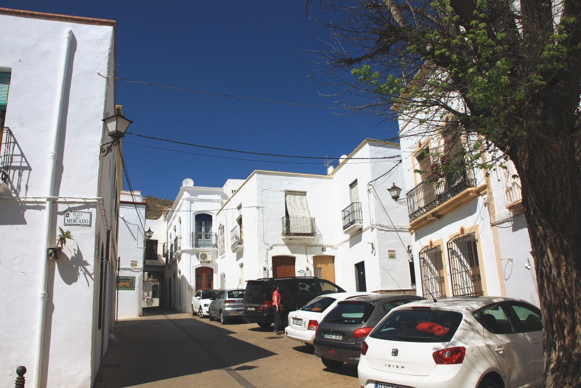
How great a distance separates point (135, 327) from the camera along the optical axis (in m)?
19.4

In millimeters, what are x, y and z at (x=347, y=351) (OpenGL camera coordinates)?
(1004, -2767, -8055)

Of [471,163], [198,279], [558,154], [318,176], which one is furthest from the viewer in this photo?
[198,279]

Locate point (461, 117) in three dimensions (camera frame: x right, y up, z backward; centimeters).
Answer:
(212, 95, -568)

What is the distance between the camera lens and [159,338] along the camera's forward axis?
15109mm

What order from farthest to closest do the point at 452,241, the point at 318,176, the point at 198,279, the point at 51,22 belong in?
the point at 198,279 > the point at 318,176 > the point at 452,241 > the point at 51,22

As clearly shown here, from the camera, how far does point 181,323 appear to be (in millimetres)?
20938

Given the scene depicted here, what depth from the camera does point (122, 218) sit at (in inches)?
1012

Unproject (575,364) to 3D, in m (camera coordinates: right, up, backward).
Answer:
(3.04, -1.82, -4.88)

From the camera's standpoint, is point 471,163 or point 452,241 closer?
point 471,163

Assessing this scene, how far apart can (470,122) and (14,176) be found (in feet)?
24.3

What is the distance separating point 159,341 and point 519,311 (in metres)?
11.1

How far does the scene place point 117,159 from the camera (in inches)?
577

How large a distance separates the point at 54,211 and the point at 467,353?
684 centimetres

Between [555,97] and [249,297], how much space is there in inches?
500

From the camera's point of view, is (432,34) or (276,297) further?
(276,297)

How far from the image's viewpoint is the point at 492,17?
230 inches

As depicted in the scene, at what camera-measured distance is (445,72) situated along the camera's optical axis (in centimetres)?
655

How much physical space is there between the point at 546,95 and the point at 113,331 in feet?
55.7

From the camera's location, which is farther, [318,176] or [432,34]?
[318,176]

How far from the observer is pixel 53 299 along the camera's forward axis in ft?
24.8

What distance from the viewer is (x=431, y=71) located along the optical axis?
22.2ft

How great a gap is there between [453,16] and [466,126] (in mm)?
1383
